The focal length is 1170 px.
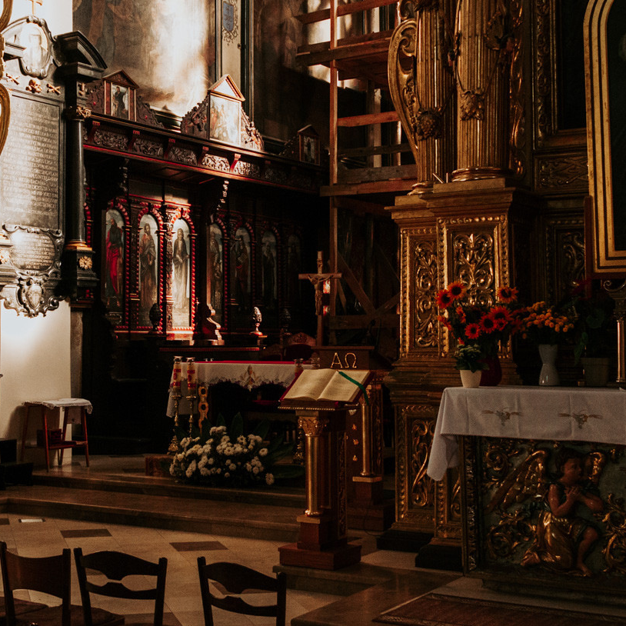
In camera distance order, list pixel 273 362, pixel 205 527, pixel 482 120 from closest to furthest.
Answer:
pixel 482 120
pixel 205 527
pixel 273 362

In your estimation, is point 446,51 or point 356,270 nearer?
point 446,51

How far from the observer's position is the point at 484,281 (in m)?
7.67

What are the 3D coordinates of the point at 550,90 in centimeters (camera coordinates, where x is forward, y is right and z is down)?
(788, 156, -148)

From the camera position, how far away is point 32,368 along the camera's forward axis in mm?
11699

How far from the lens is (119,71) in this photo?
13.9m

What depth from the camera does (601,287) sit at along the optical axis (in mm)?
7367

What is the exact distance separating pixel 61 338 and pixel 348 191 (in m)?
5.11

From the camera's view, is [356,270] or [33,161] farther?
[356,270]

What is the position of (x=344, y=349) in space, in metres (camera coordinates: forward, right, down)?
(8.73, 0.23, 0.27)

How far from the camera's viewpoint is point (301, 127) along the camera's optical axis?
60.5ft

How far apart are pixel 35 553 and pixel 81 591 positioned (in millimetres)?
4129

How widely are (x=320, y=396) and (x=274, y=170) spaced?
10166 millimetres

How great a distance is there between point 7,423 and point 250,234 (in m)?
5.99

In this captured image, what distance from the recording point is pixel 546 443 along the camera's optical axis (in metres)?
6.19

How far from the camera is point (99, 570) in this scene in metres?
3.86

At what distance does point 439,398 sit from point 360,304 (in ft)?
24.7

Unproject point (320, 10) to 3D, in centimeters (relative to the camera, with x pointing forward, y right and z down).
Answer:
(1815, 12, -472)

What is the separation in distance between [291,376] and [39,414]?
272 cm

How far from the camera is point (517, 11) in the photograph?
788 cm

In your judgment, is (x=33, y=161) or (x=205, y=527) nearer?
(x=205, y=527)

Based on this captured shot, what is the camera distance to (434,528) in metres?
7.65

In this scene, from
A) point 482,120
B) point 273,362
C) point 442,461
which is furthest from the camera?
point 273,362
